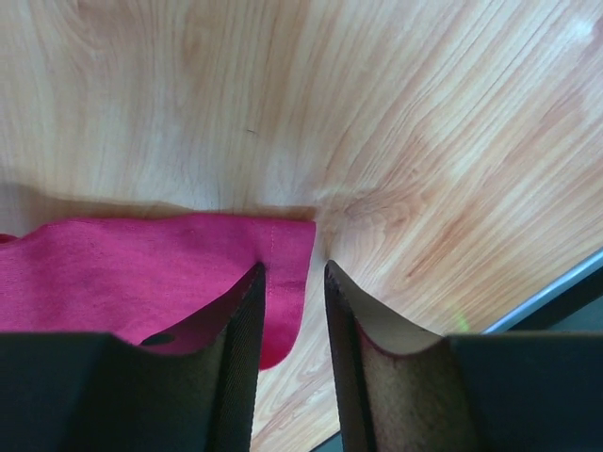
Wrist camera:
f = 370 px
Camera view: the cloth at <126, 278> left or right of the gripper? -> left
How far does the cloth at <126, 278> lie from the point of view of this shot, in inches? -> 5.6
